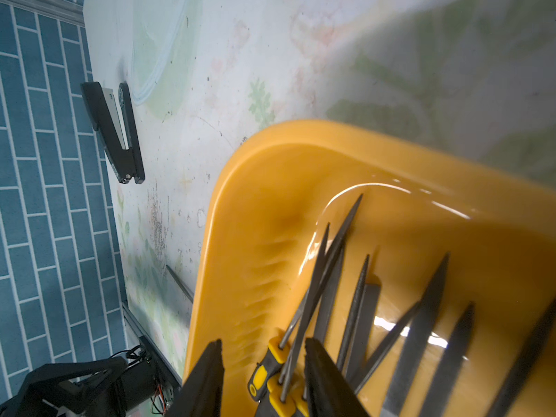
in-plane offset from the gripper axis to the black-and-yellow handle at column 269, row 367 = Right: 0.8 centimeters and down: 7.7 centimeters.
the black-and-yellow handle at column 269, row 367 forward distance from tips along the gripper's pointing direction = 4.2 centimeters.
